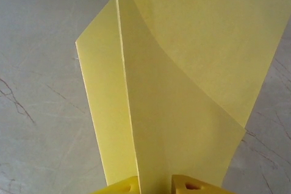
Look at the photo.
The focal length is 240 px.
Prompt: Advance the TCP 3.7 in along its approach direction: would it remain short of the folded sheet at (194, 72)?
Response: Nope

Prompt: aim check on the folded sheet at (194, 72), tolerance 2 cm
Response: Nope

